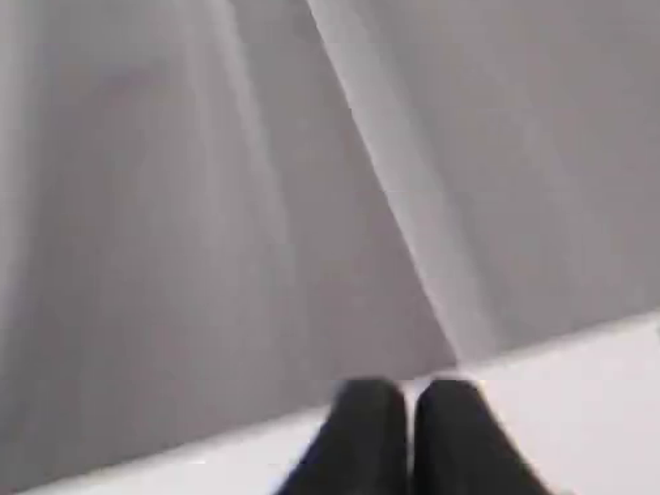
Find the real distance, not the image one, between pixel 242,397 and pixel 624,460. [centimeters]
Close to 61 centimeters.
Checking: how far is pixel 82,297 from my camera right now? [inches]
Pixel 82,297 sits about 43 inches away.
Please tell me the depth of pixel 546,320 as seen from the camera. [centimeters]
114 centimeters.
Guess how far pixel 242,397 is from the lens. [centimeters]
Somewhere near 114 centimeters.
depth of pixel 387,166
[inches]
Roughly 41 inches from the viewpoint.
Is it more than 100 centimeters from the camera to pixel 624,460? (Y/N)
N.
